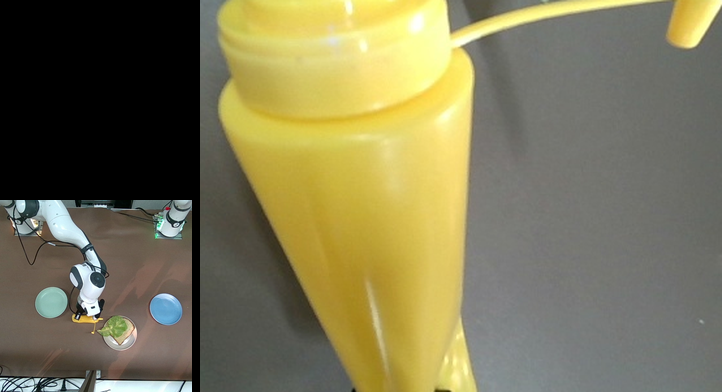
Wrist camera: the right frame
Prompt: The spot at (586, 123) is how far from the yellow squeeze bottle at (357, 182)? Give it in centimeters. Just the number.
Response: 15.1

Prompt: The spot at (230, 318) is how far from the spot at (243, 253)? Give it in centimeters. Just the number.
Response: 2.7

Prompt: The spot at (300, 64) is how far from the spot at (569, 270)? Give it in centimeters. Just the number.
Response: 18.4

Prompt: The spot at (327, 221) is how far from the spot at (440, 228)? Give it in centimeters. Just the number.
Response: 2.6

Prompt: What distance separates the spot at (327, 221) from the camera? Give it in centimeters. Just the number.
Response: 10.0

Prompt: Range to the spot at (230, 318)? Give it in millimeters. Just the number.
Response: 186

